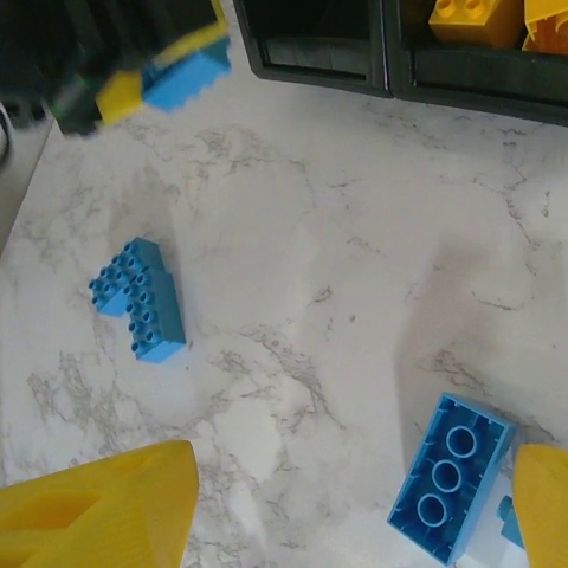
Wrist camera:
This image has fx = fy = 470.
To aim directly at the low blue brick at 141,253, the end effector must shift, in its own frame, down.
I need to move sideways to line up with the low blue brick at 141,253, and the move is 7 in to the left.
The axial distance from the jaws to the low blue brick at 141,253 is 10 in.
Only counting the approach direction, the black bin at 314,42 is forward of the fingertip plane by 9 in.
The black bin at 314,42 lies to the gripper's left.
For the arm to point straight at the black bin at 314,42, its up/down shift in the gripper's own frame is 4 in up.
